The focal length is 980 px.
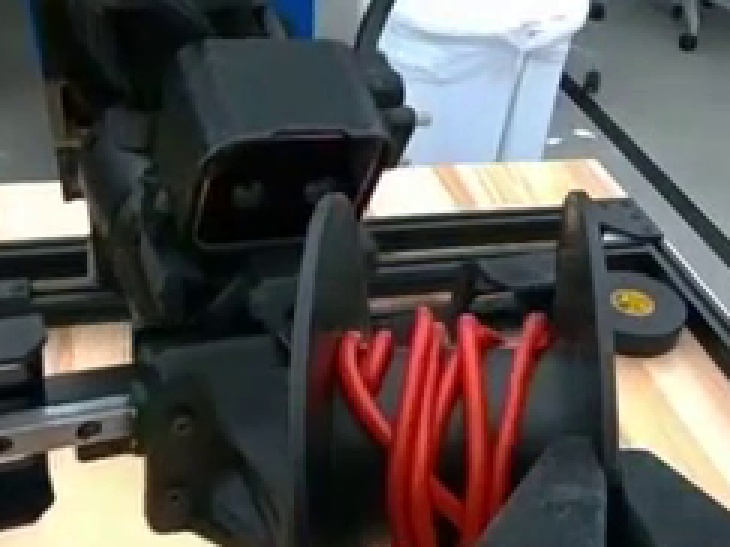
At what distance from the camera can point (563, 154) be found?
8.727 feet

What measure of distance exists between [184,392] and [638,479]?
0.506 feet

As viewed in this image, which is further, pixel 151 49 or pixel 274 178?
pixel 151 49

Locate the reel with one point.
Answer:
(437,434)

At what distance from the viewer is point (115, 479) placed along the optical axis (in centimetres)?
53.1

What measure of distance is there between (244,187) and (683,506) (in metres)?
0.17

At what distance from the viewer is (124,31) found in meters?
0.28

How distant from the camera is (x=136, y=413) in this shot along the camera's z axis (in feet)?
0.79

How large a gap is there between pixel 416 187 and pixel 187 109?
579 millimetres

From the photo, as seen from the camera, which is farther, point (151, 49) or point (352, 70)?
point (151, 49)

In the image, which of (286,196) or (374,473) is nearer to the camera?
(374,473)

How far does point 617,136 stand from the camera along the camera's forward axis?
278.1 centimetres

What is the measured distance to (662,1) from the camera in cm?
383.4

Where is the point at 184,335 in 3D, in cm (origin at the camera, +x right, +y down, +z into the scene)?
(-4.3, 1.5, 24.6)

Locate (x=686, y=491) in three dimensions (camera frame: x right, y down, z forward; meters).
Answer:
(0.030, 0.020, 0.087)

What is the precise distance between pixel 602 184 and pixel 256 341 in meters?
0.64

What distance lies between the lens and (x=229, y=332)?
24.8 cm

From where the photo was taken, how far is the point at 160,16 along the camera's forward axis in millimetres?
271
